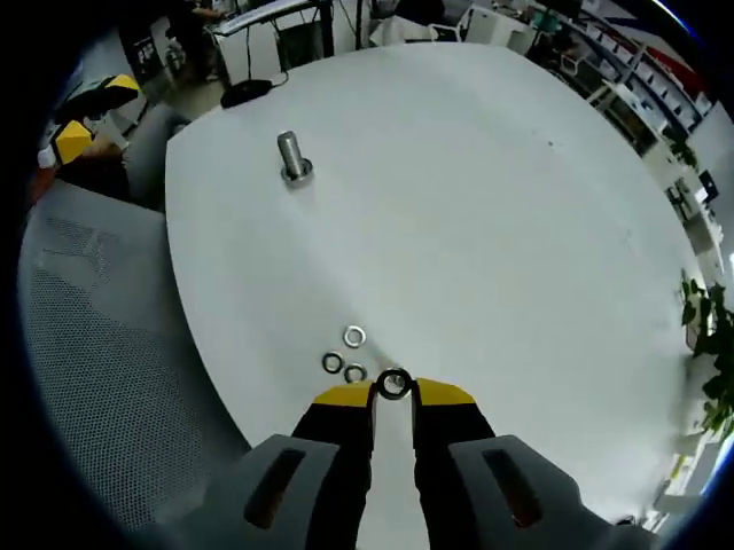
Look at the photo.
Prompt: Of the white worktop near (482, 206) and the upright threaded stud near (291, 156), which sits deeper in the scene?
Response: white worktop

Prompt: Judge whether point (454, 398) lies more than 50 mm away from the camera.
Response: yes

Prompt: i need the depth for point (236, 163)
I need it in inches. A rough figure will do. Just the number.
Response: 10

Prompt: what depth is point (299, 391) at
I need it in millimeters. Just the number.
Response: 180

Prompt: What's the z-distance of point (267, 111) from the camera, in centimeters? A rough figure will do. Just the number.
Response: 30

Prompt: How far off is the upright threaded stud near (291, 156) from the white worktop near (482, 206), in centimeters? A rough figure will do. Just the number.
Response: 21

